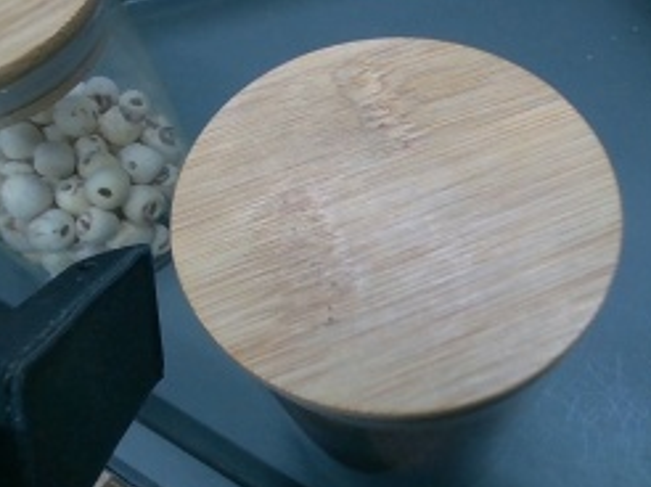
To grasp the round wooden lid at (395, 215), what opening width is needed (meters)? Around 0.066 m across.
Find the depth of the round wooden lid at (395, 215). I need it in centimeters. It's 8.7 cm away.
